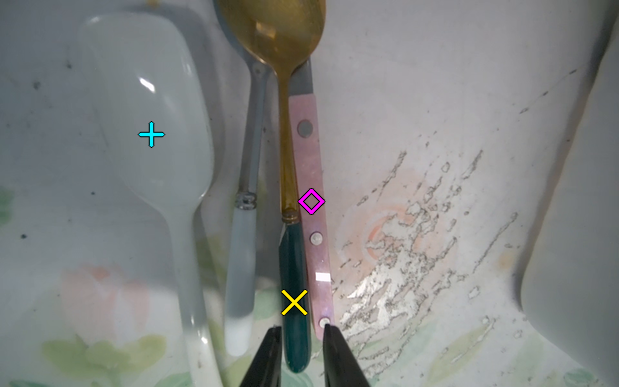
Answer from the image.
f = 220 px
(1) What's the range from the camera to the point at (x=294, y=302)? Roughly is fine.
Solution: 105 millimeters.
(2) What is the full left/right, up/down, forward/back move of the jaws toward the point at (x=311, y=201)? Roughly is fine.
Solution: It's 3 millimeters right, 46 millimeters up and 25 millimeters forward.
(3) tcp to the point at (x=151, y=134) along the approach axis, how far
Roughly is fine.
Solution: 20 millimeters along the approach axis.
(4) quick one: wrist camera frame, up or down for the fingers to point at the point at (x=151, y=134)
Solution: Go up to aim at the point at (x=151, y=134).
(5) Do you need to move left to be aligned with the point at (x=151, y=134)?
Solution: yes
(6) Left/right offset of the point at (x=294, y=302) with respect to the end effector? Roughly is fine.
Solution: About 4 millimeters left.
